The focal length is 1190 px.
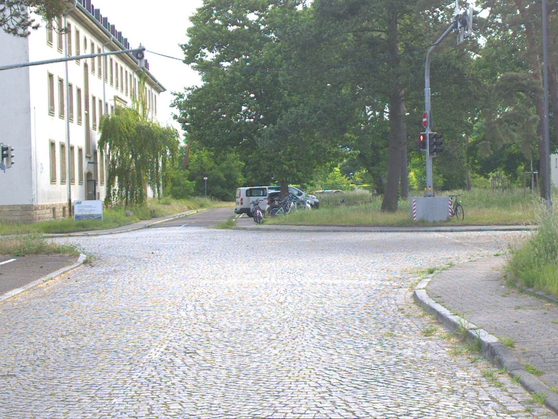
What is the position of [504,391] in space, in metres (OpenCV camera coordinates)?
(1.76, 1.41, 9.31)

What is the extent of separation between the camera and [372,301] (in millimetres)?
16709

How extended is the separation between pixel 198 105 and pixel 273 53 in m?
5.00

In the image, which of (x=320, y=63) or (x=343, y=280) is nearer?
(x=343, y=280)

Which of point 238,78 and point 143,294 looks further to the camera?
point 238,78

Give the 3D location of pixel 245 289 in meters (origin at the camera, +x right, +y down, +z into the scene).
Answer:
(-0.51, 1.21, 18.16)

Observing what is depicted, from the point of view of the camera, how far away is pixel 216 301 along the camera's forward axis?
16346 millimetres

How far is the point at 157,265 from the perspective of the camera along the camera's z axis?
24965mm

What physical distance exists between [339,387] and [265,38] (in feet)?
182

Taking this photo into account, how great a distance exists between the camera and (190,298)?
1700 cm

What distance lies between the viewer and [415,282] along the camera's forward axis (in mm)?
19998

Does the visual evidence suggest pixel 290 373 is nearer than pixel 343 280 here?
Yes

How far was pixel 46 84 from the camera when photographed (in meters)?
56.9

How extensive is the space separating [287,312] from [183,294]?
312cm

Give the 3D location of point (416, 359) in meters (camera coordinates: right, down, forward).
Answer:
(1.26, 1.36, 10.90)

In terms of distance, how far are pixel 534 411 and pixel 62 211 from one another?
53.5 m

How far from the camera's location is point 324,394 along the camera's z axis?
352 inches

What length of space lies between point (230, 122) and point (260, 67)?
11.2 feet

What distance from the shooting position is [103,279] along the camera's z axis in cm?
2138

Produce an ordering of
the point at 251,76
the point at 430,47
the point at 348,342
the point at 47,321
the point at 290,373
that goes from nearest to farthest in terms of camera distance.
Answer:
the point at 290,373
the point at 348,342
the point at 47,321
the point at 430,47
the point at 251,76

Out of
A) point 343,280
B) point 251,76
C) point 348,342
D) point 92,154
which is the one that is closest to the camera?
point 348,342

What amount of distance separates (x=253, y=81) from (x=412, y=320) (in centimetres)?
4865

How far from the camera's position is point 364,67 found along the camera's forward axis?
48.6m
